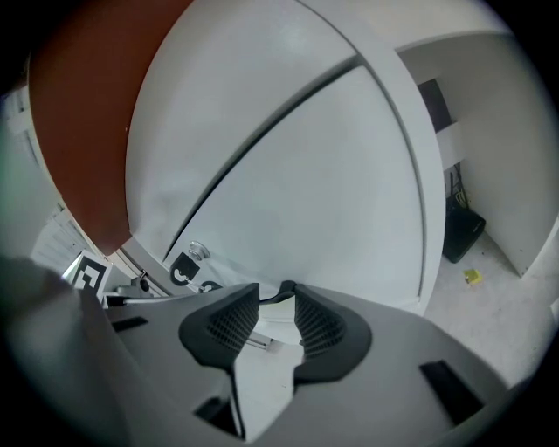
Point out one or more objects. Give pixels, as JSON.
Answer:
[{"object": "dark box", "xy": [458, 230]}]

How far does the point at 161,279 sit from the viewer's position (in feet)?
1.106
